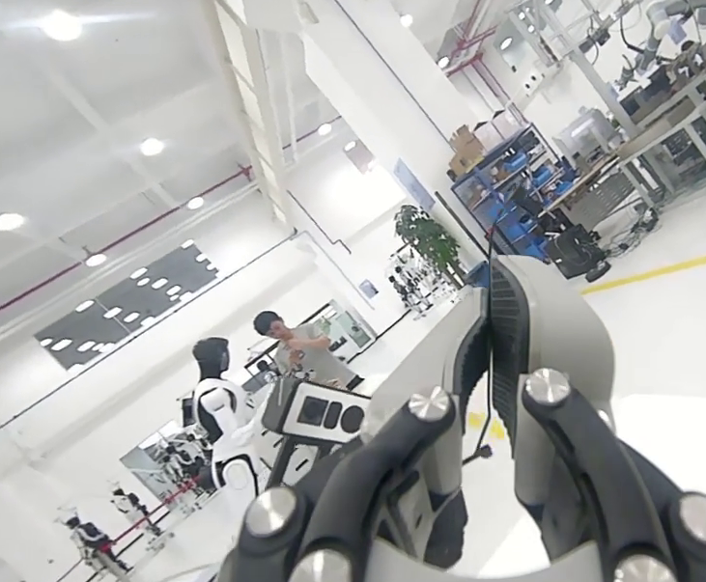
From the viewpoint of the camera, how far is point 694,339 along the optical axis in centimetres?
160.8

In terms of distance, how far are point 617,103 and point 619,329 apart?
8.635 ft

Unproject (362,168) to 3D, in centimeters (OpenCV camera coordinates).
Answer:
(27.4, -230.4, 835.1)

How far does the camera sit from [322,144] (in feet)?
28.571

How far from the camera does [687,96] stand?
3024mm

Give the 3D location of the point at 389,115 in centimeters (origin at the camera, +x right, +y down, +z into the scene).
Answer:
(52.2, -229.6, 568.5)

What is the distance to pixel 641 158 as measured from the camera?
3742 mm

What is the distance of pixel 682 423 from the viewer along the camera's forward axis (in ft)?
1.419

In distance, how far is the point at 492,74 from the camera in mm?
8090

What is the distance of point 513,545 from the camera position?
1.667 ft

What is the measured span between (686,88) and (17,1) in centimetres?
774.5

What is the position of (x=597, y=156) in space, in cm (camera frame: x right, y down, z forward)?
(247.6, -139.5, 388.1)

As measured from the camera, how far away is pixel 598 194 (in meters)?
3.935

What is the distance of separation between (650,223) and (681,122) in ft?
2.919

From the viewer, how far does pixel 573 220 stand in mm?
3915
